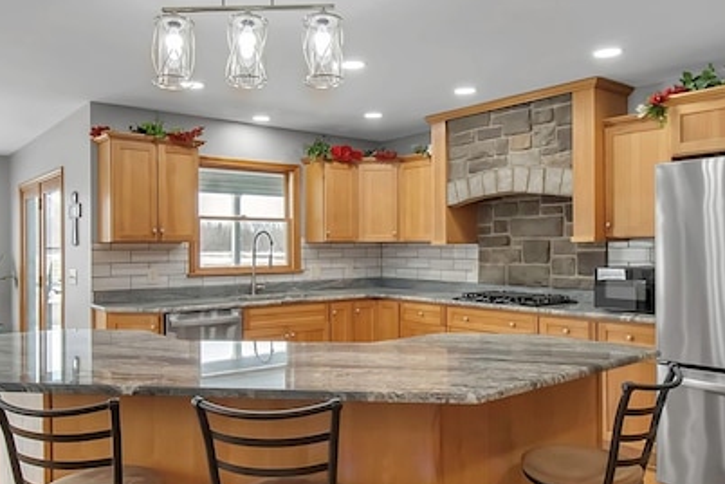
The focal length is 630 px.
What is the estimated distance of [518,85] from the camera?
4.67 m

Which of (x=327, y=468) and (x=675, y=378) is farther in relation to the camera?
(x=675, y=378)

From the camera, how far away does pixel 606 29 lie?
3508 mm

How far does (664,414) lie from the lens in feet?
11.9

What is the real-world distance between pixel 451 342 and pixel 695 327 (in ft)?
5.30

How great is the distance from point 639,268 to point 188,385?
140 inches

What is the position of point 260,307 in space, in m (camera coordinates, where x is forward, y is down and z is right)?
(5.19, 0.56, -0.86)

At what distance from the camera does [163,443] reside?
2155 millimetres

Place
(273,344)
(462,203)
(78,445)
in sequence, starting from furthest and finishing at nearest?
(462,203) → (273,344) → (78,445)

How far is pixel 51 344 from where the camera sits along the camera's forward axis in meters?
2.69

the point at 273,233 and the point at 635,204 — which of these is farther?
the point at 273,233

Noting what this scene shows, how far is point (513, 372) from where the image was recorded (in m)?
2.11

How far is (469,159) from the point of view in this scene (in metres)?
5.42

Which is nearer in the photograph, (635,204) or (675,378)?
(675,378)

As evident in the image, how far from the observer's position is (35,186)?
6481 millimetres

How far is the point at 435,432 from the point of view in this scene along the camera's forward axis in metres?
2.06

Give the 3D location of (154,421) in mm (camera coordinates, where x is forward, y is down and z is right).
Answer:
(2159, 637, -739)

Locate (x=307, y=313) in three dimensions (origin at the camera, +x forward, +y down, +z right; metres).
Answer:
(5.50, 0.63, -0.49)

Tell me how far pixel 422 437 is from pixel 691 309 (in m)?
2.21

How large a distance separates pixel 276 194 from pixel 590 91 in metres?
3.02

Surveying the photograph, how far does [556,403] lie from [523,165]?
2760mm

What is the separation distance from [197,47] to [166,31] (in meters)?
1.26

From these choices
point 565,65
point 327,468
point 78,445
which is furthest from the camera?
point 565,65
